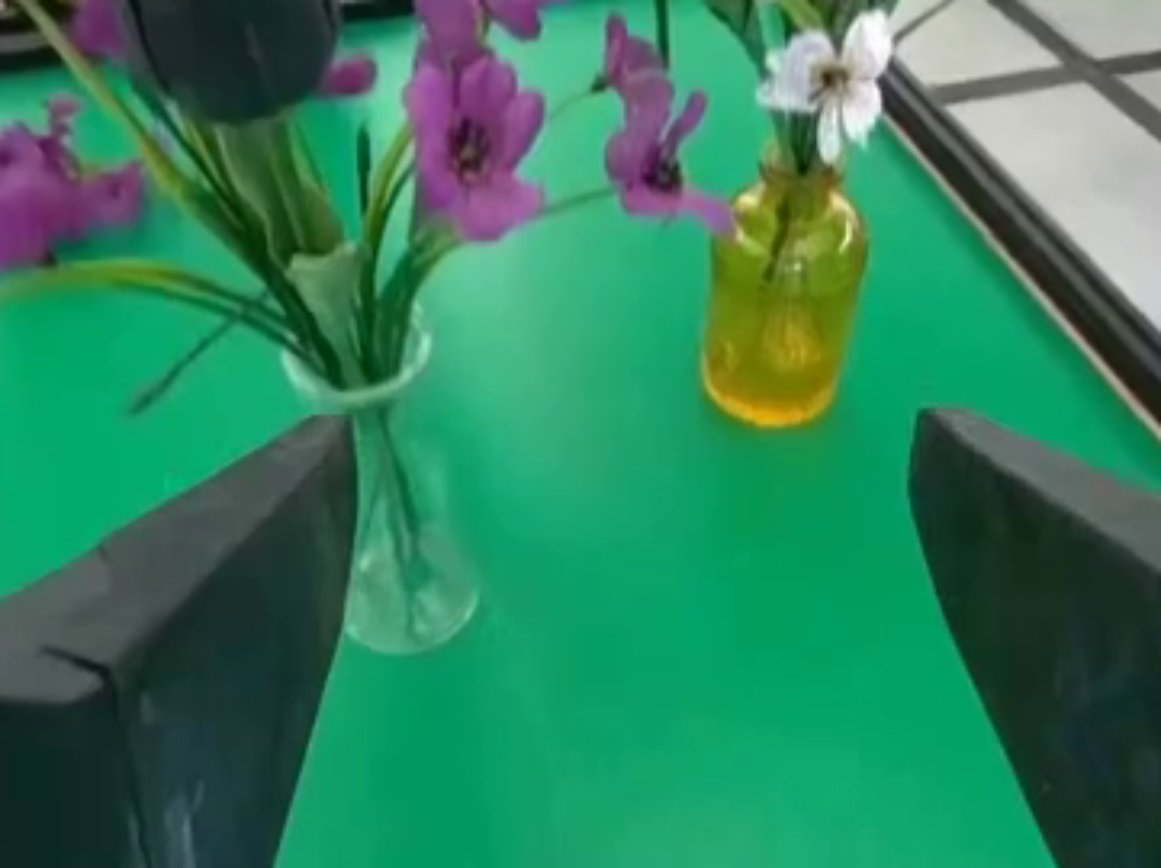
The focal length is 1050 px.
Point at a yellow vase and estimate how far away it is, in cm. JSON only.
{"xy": [792, 255], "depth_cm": 42.3}
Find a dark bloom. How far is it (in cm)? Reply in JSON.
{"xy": [226, 11], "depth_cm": 15.2}
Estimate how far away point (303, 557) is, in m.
0.088
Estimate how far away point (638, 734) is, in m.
0.375
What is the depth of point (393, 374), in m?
0.298
